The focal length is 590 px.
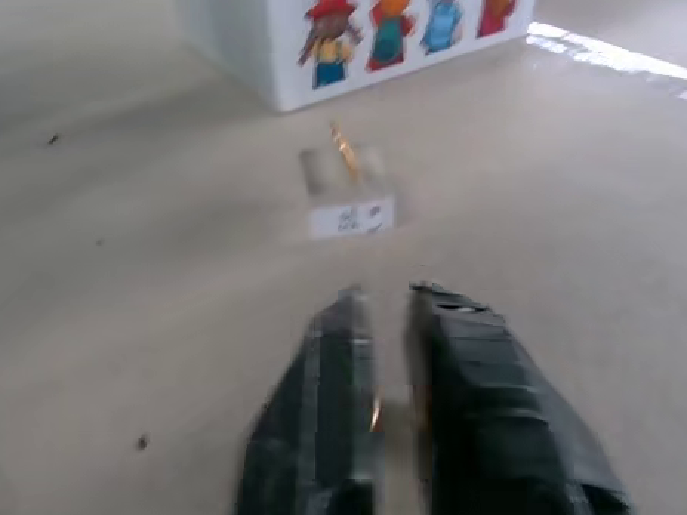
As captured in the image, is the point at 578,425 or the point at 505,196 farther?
the point at 505,196

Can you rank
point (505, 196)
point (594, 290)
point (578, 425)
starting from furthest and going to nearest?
point (505, 196), point (594, 290), point (578, 425)

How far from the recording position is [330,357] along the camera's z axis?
7.8 centimetres

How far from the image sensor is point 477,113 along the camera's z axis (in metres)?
0.272

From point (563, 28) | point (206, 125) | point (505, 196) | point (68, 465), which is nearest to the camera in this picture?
point (68, 465)

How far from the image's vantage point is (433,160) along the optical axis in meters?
0.242

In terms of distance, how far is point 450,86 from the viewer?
0.957 feet

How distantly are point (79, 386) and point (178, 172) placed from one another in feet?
0.359

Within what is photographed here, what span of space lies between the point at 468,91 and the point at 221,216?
0.470 feet

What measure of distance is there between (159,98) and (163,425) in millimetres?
195

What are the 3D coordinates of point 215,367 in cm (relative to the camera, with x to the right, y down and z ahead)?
(-3.6, 3.1, 16.4)

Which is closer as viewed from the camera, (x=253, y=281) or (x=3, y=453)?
(x=3, y=453)

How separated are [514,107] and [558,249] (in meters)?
0.102

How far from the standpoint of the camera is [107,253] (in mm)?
202

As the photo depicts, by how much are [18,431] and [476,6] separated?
276 millimetres

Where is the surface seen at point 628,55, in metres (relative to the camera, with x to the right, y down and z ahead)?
(0.151, -0.107, 0.314)

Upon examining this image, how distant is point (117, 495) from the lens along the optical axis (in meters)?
0.135

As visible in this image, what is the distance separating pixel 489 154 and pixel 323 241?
0.087 m

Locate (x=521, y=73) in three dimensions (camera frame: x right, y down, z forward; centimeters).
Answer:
(9.1, -9.4, 30.1)

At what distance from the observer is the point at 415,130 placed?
0.854 ft

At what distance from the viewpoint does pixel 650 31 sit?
1.101 ft

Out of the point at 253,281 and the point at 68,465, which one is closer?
the point at 68,465

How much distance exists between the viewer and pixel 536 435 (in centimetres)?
6.6
